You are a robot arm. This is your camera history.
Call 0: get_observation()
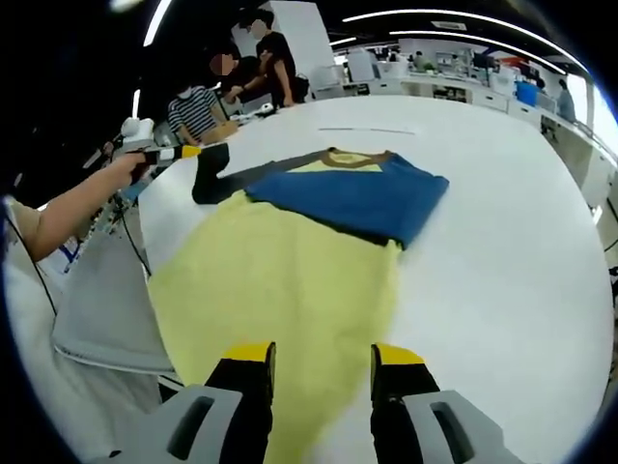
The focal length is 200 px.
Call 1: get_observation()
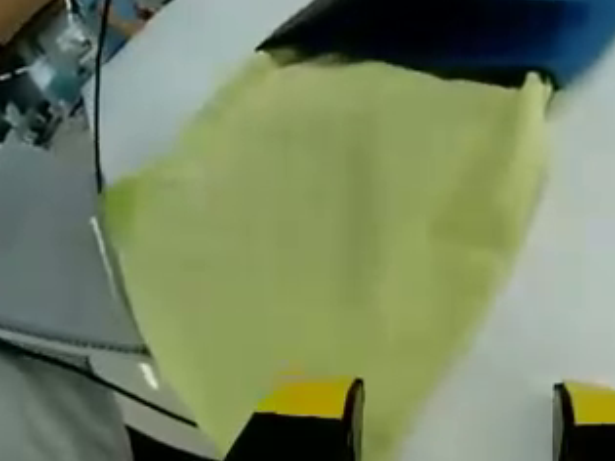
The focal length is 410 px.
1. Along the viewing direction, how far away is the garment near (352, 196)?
Roughly 210 millimetres.
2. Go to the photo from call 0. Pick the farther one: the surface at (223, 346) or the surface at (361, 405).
Looks like the surface at (223, 346).
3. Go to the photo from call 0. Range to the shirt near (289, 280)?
It's about 199 millimetres away.
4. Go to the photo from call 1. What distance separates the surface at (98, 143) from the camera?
Maybe 624 millimetres.
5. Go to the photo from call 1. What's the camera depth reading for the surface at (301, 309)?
I'd say 187 millimetres.
